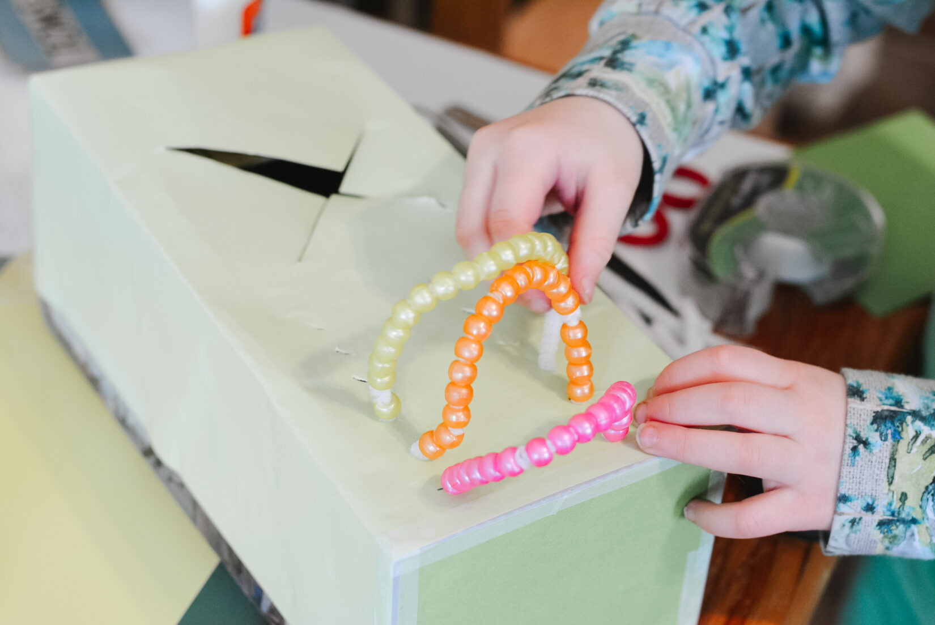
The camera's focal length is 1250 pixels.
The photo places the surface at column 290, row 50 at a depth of 22.5 inches.
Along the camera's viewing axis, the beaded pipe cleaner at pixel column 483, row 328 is 15.2 inches out.
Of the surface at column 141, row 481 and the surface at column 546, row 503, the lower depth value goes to the surface at column 546, row 503.
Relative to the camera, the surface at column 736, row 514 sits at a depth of 16.4 inches.
